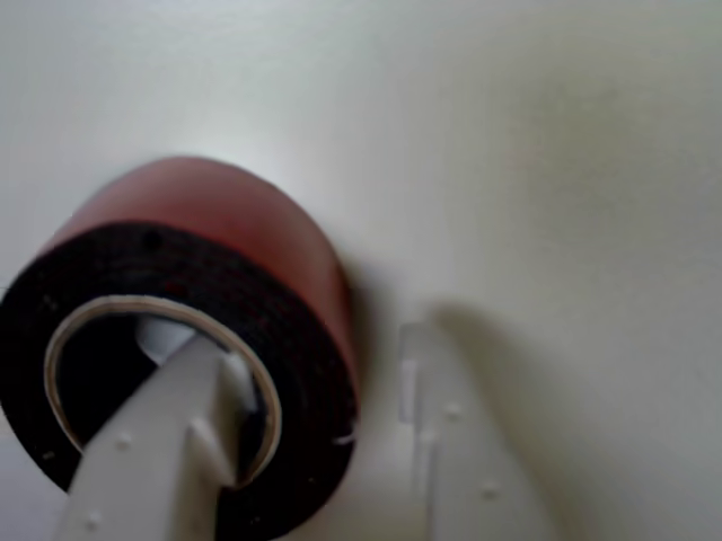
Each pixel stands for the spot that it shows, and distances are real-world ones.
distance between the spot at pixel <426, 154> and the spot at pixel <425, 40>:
4.2 cm
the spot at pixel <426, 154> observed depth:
11.8 cm
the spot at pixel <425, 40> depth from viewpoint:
10.8 cm
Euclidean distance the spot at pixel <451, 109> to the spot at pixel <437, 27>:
3.0 cm
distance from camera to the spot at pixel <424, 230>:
12.6 cm
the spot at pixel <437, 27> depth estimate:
10.7 cm
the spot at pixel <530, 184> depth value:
12.0 cm
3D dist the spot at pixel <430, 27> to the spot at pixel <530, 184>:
7.5 cm
